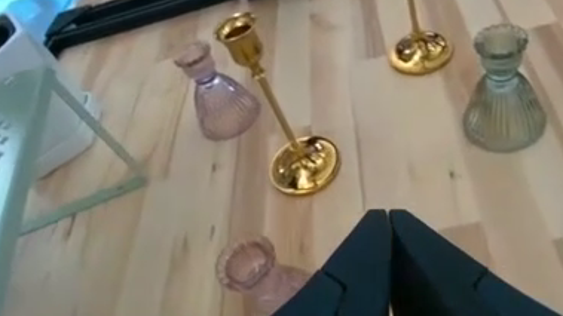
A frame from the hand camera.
What's farther from the viewpoint: point 205,3 or point 299,61? -> The more distant is point 205,3.
Please compare point 501,57 and point 167,209 and say which is nearer to the camera. -> That's point 501,57.
Estimate depth: point 220,88. -> Point 220,88 sits about 53.0 cm away.
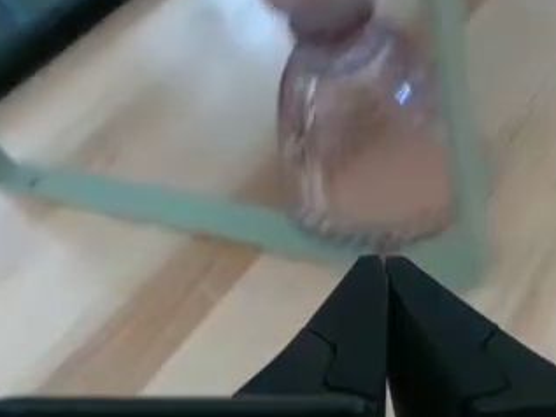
What's farther from the viewpoint: point 393,6 or point 516,307? -> The more distant is point 393,6.
Please compare point 156,27 and point 555,228 and say which is nearer to the camera. -> That's point 555,228.
Estimate depth: point 32,91. -> Point 32,91 sits about 35.6 cm away.
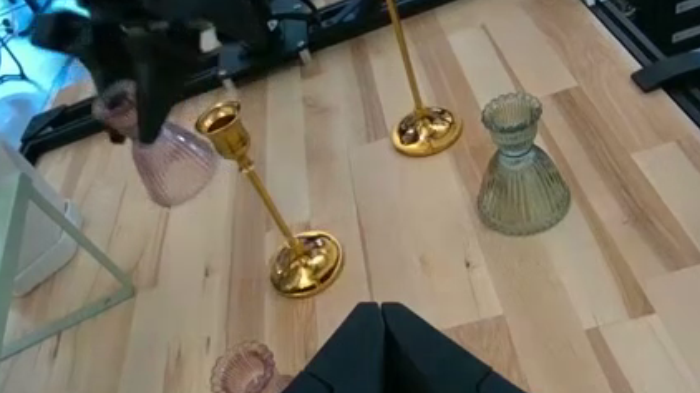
What's farther from the viewpoint: point 239,77 or point 249,279? -> The more distant is point 239,77.
Please compare point 481,25 and point 480,191 and say which is nearer to the camera. -> That's point 480,191.
Estimate depth: point 106,319. -> Point 106,319 sits about 50.5 cm away.
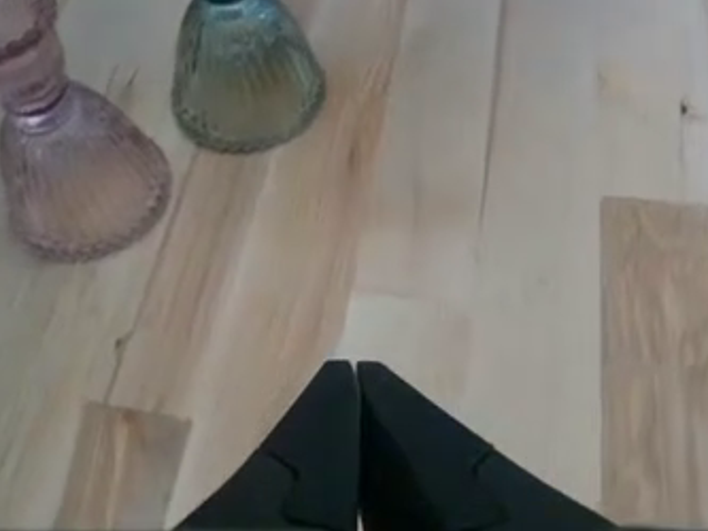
What's farther from the viewpoint: point 672,39 or point 186,253? -> The more distant is point 672,39.
Please compare point 128,268 and point 13,115 and say which is nearer to the camera. -> That's point 13,115.
Estimate depth: point 96,377. -> Point 96,377 sits about 24.9 cm away.
